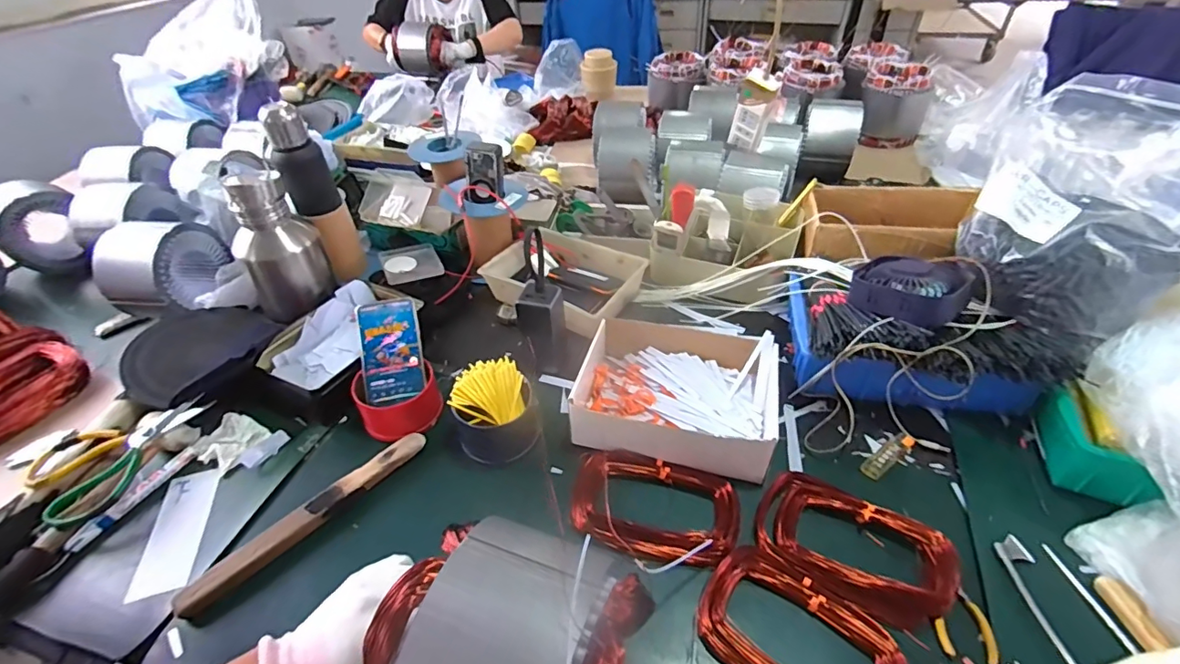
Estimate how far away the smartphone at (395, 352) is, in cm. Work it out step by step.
Edge pixels: (385, 301), (397, 402)
Real span across the line of sight ≈ 13.8 cm
Apparent span = √((397 - 385)² + (402 - 301)²) = 102 px
Focal length ≈ 510 px
Depth = focal length · real span / apparent span = 510 · 13.8 / 102 = 69.0 cm
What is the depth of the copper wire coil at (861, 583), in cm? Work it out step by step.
Edge pixels: (757, 506), (956, 597)
Real span across the line of sight ≈ 22.6 cm
Apparent span = √((956 - 757)² + (597 - 506)²) = 219 px
Depth = focal length · real span / apparent span = 510 · 22.6 / 219 = 52.6 cm
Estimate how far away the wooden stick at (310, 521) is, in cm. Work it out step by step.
Edge pixels: (174, 613), (424, 435)
Real span across the line of sight ≈ 34.9 cm
Apparent span = √((424 - 174)² + (613 - 435)²) = 307 px
Depth = focal length · real span / apparent span = 510 · 34.9 / 307 = 58.0 cm
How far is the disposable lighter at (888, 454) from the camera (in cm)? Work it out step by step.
Edge pixels: (864, 475), (910, 435)
Real span across the line of sight ≈ 7.4 cm
Apparent span = √((910 - 864)² + (475 - 435)²) = 61 px
Depth = focal length · real span / apparent span = 510 · 7.4 / 61 = 61.9 cm
